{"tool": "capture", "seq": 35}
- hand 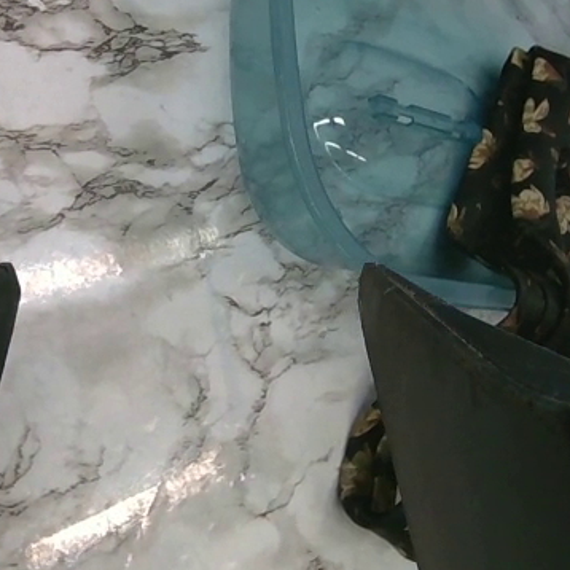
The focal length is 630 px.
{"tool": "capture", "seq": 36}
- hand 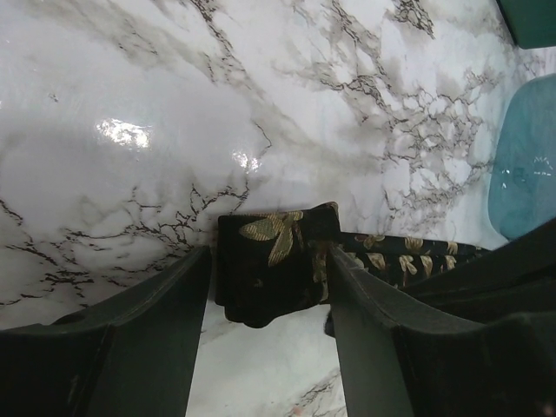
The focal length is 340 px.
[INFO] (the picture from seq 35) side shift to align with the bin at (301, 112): right by 4.3 cm
